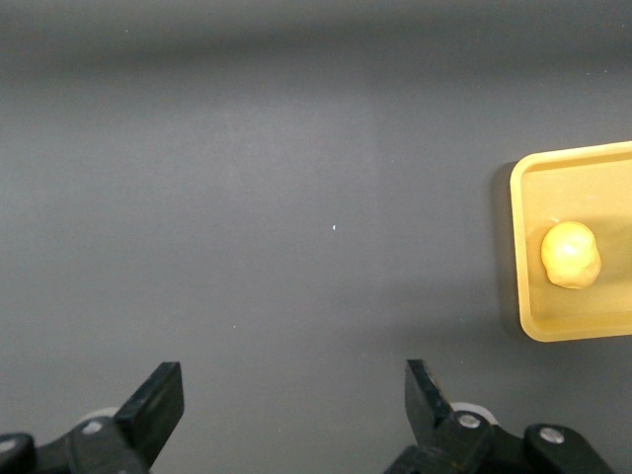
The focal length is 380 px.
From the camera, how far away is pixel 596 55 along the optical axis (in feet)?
1.703

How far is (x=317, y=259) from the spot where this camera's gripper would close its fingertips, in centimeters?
41.2

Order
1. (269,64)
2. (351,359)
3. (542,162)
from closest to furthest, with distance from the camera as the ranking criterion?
(542,162)
(269,64)
(351,359)

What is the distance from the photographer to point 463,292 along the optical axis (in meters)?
0.565

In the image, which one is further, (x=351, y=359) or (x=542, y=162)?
(x=351, y=359)

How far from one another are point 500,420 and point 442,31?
1.898ft

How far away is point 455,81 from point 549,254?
0.887 feet

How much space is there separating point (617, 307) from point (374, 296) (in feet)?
1.147

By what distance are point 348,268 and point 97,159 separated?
418 millimetres

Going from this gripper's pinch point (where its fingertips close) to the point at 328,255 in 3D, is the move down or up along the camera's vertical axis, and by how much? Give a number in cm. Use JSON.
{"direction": "up", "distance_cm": 4.1}

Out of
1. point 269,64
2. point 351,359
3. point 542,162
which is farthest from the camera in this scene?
point 351,359

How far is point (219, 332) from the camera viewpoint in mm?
598

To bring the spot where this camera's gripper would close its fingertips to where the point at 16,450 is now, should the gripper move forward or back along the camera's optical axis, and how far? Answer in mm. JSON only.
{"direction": "back", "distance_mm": 70}

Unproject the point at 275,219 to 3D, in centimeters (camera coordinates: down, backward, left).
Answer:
(-3.2, -57.4, 6.6)

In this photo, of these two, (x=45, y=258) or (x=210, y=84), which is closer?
(x=210, y=84)

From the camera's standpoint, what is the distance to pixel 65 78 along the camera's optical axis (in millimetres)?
574

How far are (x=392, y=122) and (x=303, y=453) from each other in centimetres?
53.0

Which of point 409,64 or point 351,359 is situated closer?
point 409,64

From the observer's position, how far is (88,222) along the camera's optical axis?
1.951ft

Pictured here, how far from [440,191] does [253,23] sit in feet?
1.190

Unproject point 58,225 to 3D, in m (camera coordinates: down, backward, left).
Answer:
(-0.025, -0.599, 0.411)

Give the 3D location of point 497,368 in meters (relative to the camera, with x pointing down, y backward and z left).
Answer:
(0.192, -0.572, -0.268)

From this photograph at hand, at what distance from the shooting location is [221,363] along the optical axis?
1.979ft

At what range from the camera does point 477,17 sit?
20.65 inches

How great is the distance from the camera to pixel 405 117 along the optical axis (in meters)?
0.545

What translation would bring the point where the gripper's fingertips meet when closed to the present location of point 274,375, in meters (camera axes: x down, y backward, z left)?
(0.149, -0.435, 0.060)

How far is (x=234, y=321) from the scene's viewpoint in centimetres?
59.4
